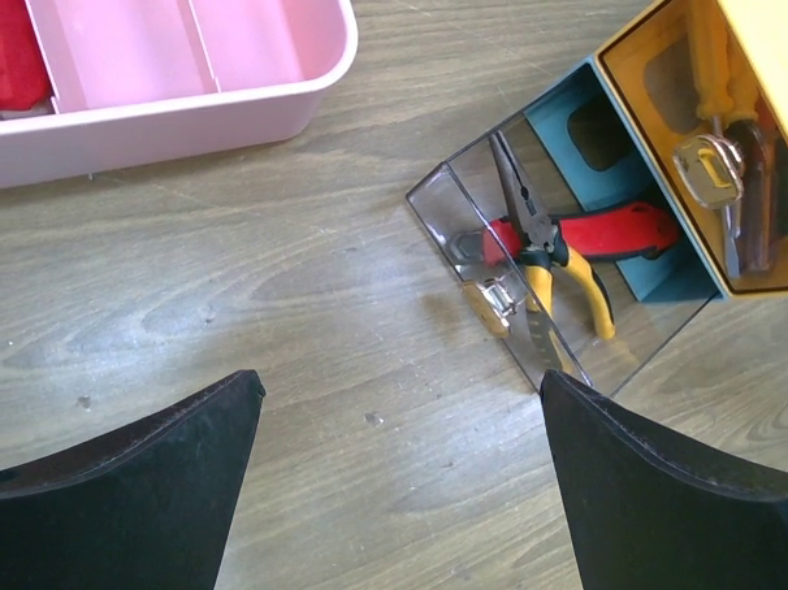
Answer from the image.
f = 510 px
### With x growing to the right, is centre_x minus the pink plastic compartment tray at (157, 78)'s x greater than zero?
Yes

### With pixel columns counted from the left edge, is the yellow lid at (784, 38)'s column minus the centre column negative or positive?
Positive

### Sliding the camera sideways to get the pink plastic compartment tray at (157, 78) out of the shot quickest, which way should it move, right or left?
Right

